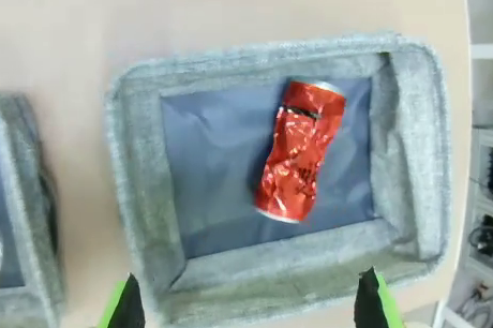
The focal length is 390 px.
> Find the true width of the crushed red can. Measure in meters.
My estimate is 0.048 meters.
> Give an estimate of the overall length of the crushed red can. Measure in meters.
It measures roughly 0.123 meters.
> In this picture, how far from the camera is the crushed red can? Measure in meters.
The crushed red can sits about 0.333 meters away.
